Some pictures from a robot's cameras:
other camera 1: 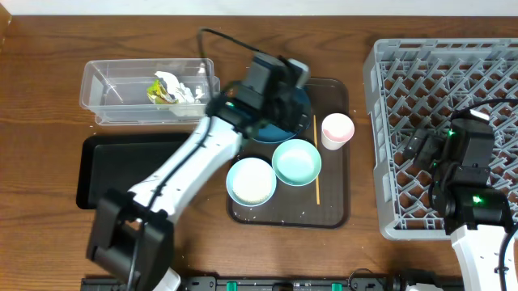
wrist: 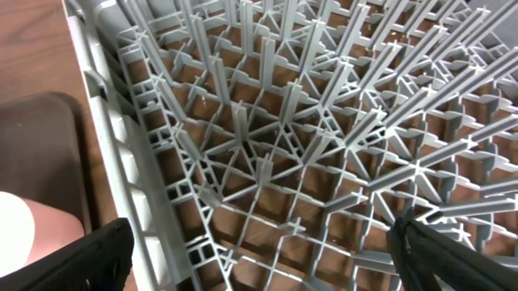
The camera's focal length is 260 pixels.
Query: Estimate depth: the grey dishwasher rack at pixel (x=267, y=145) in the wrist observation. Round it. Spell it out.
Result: twenty-eight centimetres
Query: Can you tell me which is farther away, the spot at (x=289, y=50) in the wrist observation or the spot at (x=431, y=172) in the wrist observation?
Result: the spot at (x=289, y=50) in the wrist observation
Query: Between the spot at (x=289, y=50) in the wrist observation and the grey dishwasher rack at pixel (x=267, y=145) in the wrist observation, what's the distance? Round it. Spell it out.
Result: thirteen centimetres
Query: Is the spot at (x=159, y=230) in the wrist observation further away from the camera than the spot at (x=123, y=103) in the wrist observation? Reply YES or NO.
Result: NO
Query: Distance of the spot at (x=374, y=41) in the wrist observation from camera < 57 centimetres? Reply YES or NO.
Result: YES
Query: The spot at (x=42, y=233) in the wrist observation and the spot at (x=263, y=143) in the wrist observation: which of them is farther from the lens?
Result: the spot at (x=263, y=143) in the wrist observation
